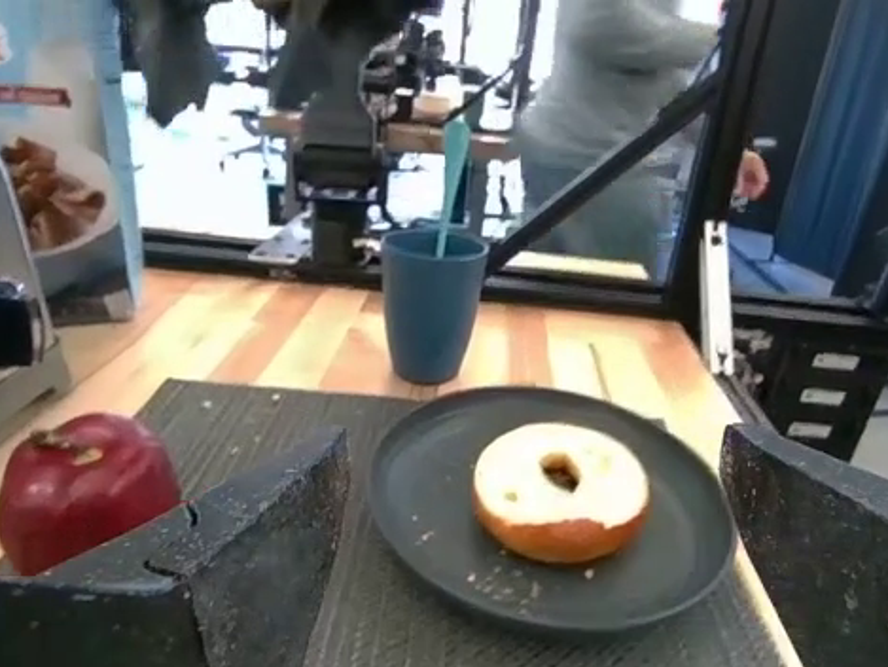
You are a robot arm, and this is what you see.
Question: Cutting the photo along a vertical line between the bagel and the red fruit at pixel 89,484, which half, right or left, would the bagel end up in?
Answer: right

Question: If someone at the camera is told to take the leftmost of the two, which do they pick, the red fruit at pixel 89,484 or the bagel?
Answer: the red fruit

